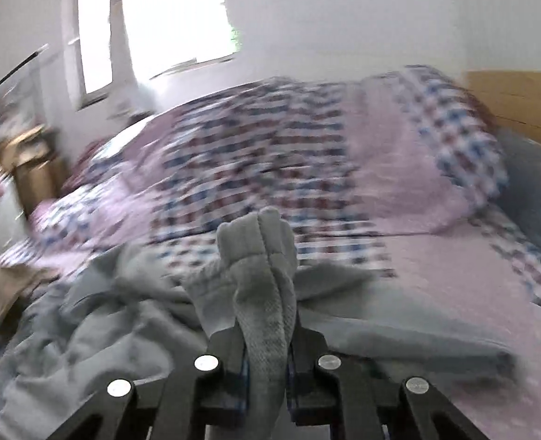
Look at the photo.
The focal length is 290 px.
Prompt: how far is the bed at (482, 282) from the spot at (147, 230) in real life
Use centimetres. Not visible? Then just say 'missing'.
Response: roughly 73.6 cm

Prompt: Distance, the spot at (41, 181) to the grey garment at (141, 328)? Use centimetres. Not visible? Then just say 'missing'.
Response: roughly 146.4 cm

